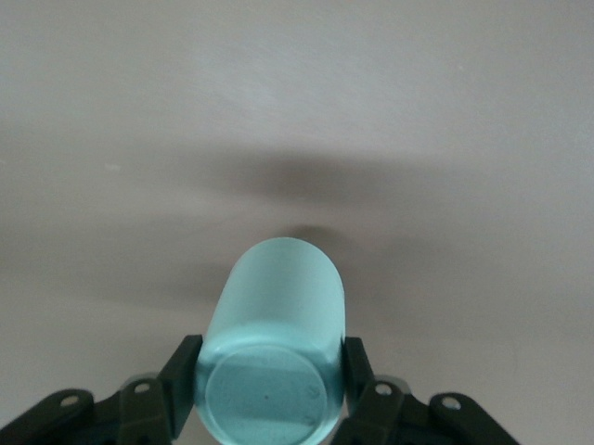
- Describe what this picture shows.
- A black two-fingered gripper has its jaws on either side of a pale turquoise cup, with its base towards the camera, over a plain greyish surface.
- Which object lies further away from the lens, point (285,319) or point (76,414)?
- Point (285,319) lies farther out.
- Can you measure point (285,319) to point (179,387)?
- ~4.4cm
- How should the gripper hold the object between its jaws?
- Gently, by its opposite sides
- Is point (179,387) less than 20cm out from the lens? (yes/no)
- Yes.
- dist point (161,139) to the cup at (277,343)?
- About 19.1cm, straight-line.
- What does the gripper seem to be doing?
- Gripping or moving a cup
